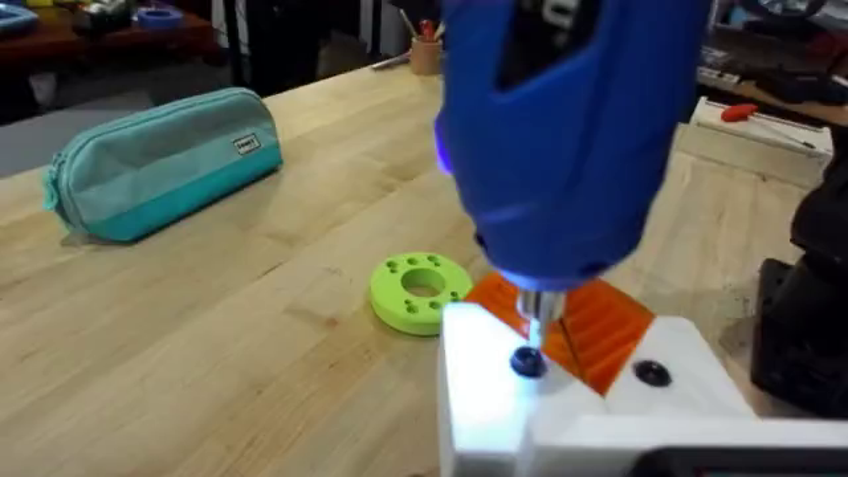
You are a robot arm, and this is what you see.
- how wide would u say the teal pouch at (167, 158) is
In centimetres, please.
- 9.6 cm
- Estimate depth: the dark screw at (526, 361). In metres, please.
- 0.094 m
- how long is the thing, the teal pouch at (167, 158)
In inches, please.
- 8.5 in
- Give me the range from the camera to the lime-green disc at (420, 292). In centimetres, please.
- 41.3 cm
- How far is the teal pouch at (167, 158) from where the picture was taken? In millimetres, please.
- 434 mm
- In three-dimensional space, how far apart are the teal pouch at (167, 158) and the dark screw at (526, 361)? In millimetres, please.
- 433 mm
